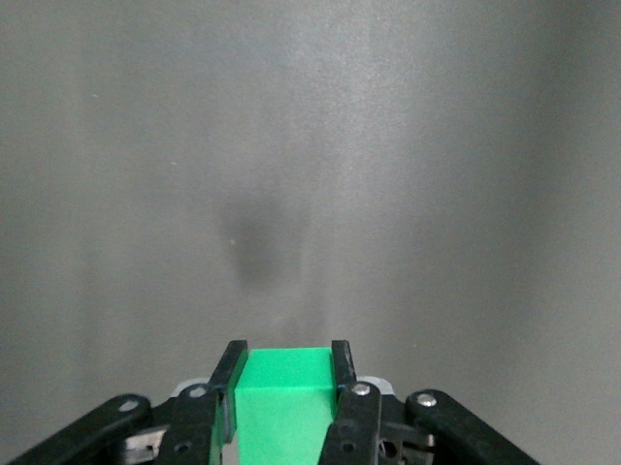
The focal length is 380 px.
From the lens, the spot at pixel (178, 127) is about 20 centimetres away.
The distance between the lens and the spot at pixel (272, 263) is 22 centimetres.
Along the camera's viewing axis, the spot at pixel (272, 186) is 21 centimetres out.
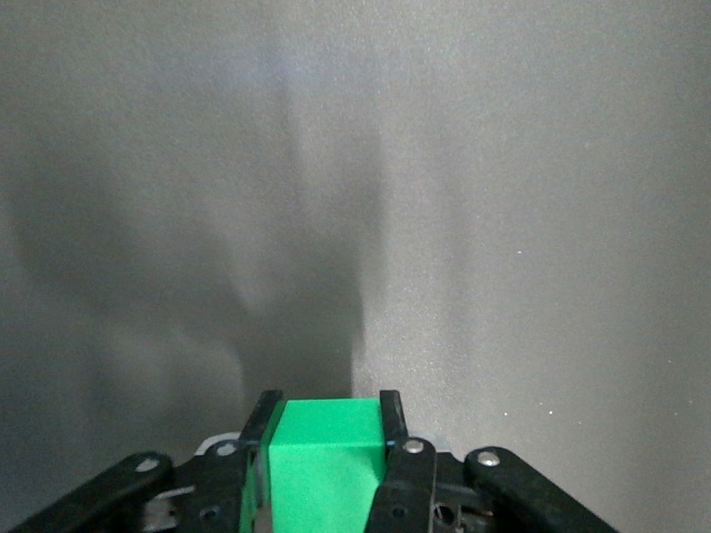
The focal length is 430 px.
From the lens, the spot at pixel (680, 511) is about 23 centimetres away.
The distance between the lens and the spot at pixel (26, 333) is 17 centimetres.
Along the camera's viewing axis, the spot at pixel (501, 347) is 19 centimetres out.
